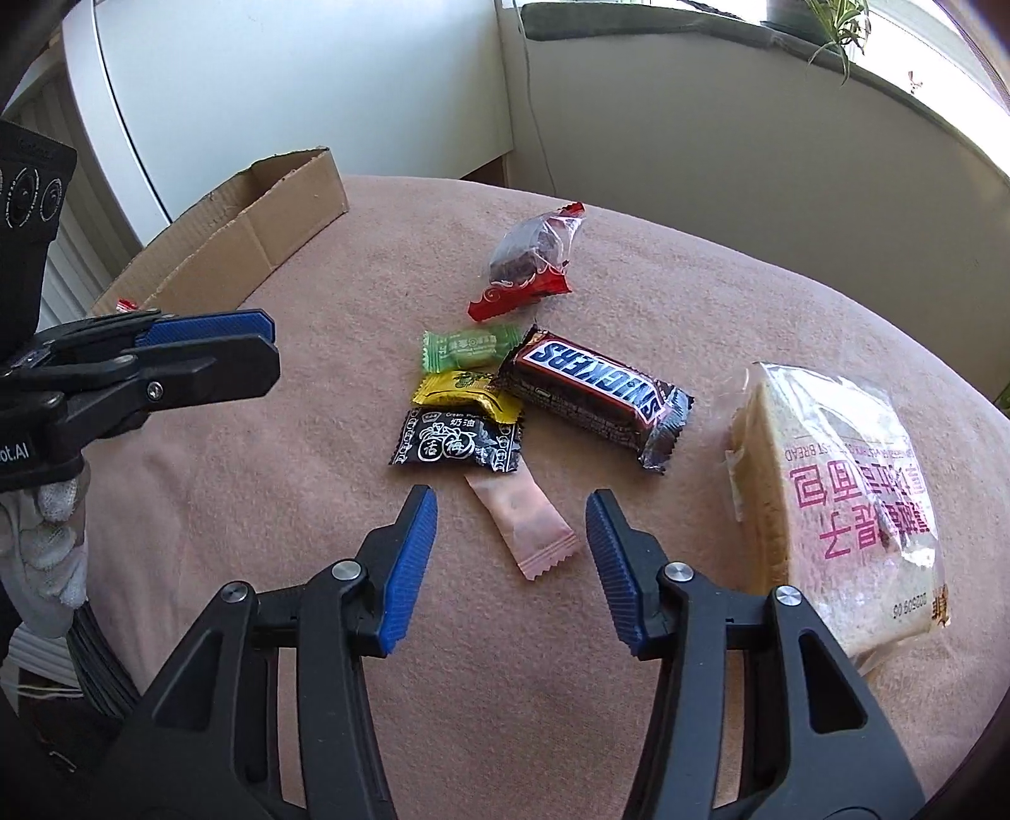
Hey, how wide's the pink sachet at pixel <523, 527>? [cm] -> 2.1
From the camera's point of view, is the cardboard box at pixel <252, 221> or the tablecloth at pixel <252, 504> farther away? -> cardboard box
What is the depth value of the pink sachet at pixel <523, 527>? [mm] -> 129
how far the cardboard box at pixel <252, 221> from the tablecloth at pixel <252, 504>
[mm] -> 204
